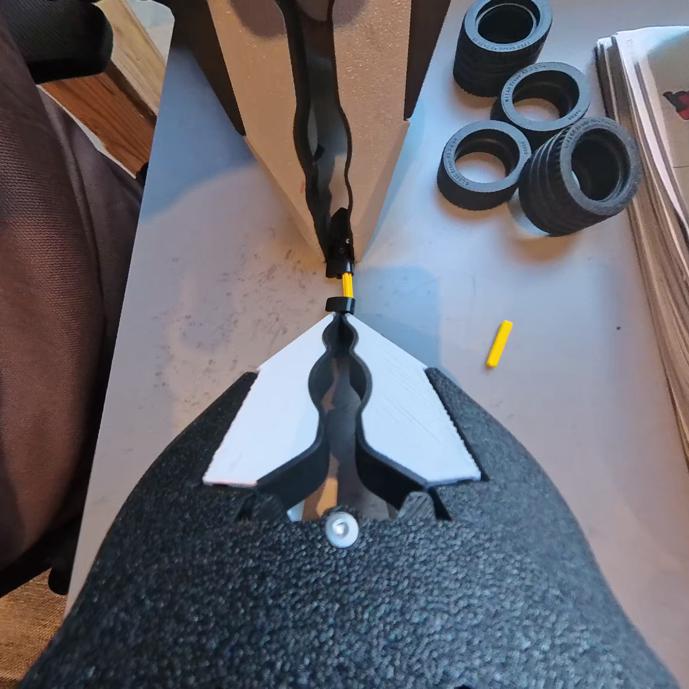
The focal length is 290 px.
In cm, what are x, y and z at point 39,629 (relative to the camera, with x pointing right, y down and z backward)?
(-86.1, 80.6, -81.7)

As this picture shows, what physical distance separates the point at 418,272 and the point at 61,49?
1.246 ft

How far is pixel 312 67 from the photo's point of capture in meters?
0.179

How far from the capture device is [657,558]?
11.8 cm

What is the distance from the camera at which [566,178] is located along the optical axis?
0.389ft

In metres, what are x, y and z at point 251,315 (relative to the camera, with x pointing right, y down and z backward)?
(-0.052, -0.016, -0.163)

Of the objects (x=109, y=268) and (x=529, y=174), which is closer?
(x=529, y=174)

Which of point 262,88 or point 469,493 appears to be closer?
point 469,493

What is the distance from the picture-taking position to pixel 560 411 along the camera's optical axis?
13.3 cm

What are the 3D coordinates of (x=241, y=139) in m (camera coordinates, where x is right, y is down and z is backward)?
(-0.066, -0.131, -0.185)

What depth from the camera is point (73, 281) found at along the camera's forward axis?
0.515 ft

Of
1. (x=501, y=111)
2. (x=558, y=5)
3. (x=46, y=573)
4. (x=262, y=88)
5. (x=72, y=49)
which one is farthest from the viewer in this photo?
(x=46, y=573)

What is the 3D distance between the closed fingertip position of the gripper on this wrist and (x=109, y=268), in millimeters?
157

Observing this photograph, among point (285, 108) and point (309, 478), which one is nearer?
point (309, 478)

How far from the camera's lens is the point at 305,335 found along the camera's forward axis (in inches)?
4.54

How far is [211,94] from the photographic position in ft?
0.639

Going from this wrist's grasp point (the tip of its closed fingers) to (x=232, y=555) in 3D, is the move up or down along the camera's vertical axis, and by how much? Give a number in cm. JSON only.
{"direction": "down", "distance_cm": 4.9}

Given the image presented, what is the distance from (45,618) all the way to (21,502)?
3.825 ft

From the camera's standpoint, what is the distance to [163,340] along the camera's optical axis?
0.549 ft

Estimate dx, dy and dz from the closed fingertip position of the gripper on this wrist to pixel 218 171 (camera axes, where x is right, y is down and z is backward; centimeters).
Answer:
(-8.0, -9.5, -3.0)

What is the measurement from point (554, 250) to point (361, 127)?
111mm

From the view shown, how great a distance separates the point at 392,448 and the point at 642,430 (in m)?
0.132

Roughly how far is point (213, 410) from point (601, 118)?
0.187 m

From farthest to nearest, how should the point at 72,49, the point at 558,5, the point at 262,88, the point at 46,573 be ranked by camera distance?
the point at 46,573
the point at 72,49
the point at 558,5
the point at 262,88

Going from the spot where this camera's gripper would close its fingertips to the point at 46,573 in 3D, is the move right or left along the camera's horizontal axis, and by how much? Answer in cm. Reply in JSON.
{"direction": "left", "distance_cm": 87.3}

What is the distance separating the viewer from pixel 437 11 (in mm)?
88

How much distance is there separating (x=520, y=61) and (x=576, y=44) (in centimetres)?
5.0
